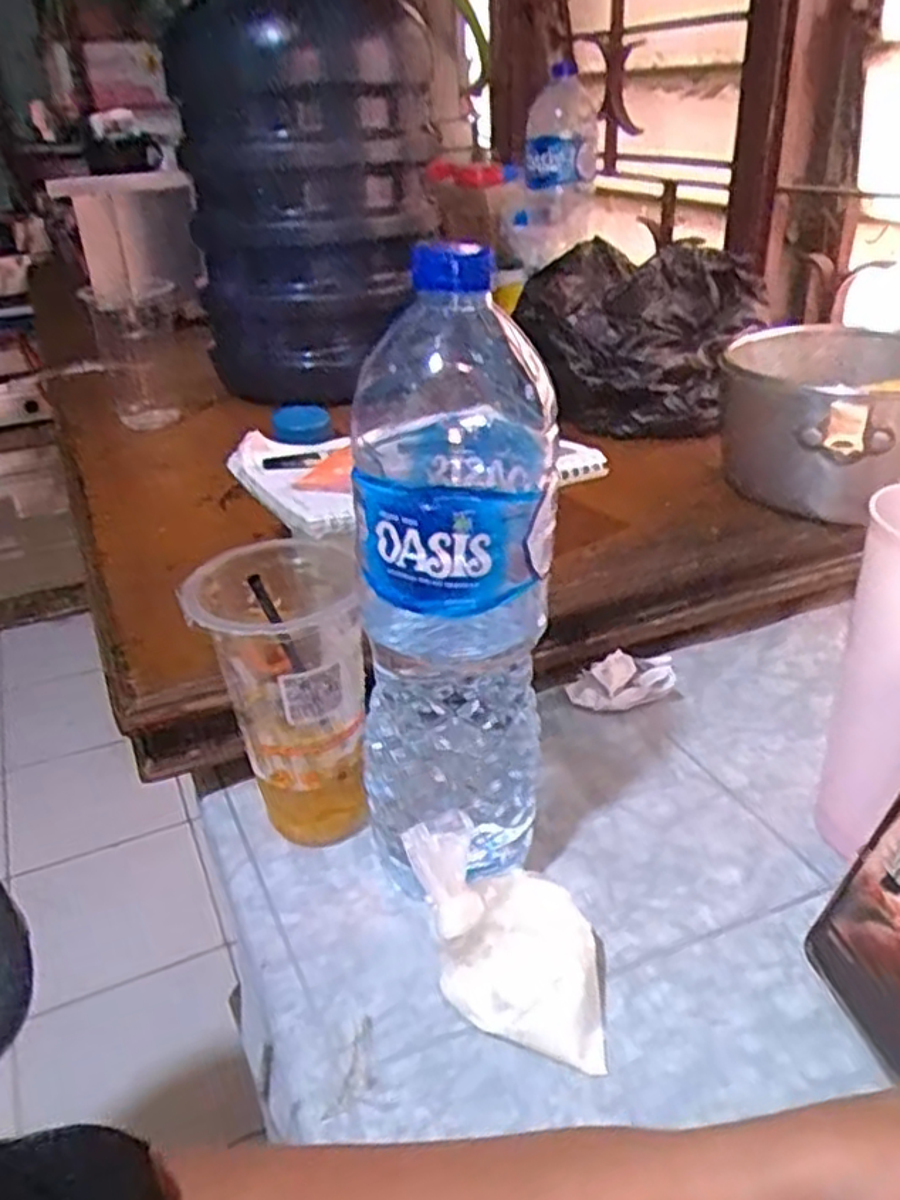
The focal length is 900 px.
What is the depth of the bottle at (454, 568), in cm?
40.9
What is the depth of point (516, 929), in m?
0.366
